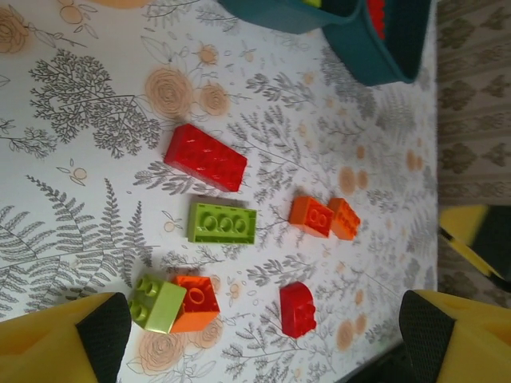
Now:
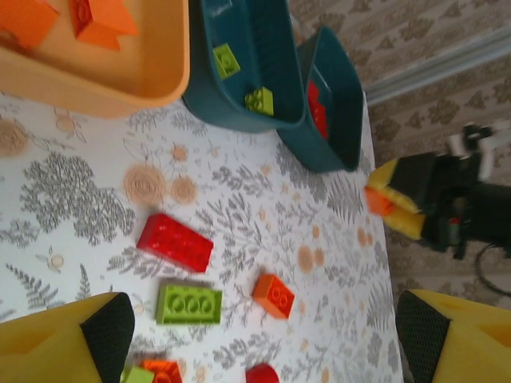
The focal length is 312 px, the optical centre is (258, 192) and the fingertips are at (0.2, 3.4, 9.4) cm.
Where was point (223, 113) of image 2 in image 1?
[260, 3]
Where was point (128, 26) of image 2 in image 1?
out of view
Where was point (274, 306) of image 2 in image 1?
[311, 229]
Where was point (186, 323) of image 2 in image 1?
[219, 241]
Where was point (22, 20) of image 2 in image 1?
out of view
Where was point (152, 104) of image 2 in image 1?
out of view
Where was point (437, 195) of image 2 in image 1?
out of view
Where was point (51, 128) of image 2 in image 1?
[55, 19]
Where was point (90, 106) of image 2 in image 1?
out of view
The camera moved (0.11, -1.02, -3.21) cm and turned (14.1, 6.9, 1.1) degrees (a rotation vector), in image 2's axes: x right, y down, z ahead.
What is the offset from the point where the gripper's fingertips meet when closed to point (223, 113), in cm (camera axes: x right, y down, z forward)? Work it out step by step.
In image 1: (260, 3)
Lens distortion: small, but the parallax is too slight for a reliable depth
Depth ≈ 31.0 cm
Right of the camera = (x - centre x) × depth / focal length = (223 - 258) × 31.0 / 312 = -3.5 cm
Down from the camera = (y - centre y) × depth / focal length = (113 - 192) × 31.0 / 312 = -7.8 cm
Offset = (right, down, depth) - fingertips = (-3.5, -7.8, 31.0) - (0.2, 3.4, 9.4) = (-3.7, -11.2, 21.6) cm
Between the fingers? no
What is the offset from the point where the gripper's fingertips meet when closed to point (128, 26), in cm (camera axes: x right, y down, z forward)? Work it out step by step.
In image 1: out of view, so can't triangulate
Depth ≈ 25.4 cm
Right of the camera = (x - centre x) × depth / focal length = (128 - 258) × 25.4 / 312 = -10.6 cm
Down from the camera = (y - centre y) × depth / focal length = (26 - 192) × 25.4 / 312 = -13.5 cm
Offset = (right, down, depth) - fingertips = (-10.6, -13.5, 25.4) - (0.2, 3.4, 9.4) = (-10.8, -16.9, 16.0) cm
Between the fingers? no
